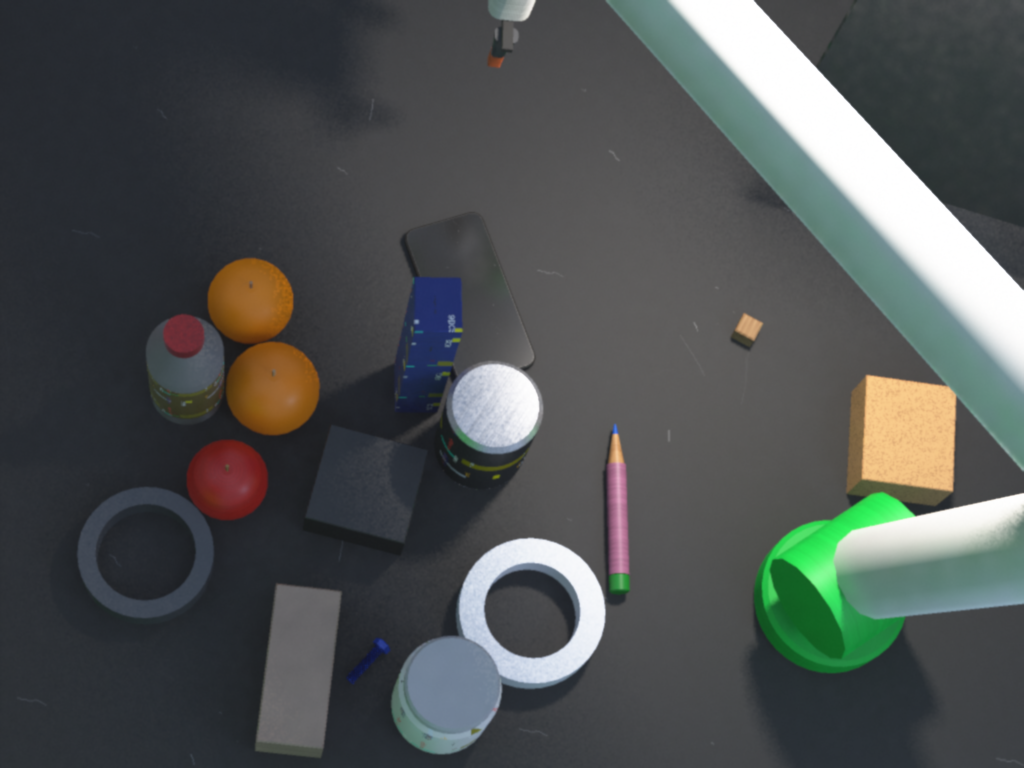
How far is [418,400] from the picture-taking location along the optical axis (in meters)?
1.65

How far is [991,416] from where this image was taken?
1.20 meters

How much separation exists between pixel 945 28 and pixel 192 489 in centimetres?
65.5

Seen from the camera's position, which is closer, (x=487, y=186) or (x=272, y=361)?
(x=272, y=361)

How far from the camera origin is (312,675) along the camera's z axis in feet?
5.10

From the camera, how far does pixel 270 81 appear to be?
1.76 metres

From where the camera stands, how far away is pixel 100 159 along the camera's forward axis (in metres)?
1.72

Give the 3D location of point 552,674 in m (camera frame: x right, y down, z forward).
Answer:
(0.031, 0.224, 1.604)

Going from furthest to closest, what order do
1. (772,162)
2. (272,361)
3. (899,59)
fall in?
(272,361)
(899,59)
(772,162)

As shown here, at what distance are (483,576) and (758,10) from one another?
1.709 ft

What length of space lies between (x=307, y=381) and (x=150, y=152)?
25.9 cm

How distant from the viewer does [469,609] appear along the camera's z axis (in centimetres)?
161.2

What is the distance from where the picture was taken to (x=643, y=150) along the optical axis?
178.2cm

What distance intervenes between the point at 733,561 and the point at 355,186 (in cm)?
44.1

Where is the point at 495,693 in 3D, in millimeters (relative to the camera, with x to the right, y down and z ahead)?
(-12, 226, 1520)

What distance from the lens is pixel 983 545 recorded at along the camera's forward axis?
4.291ft

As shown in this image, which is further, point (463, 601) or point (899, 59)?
point (463, 601)
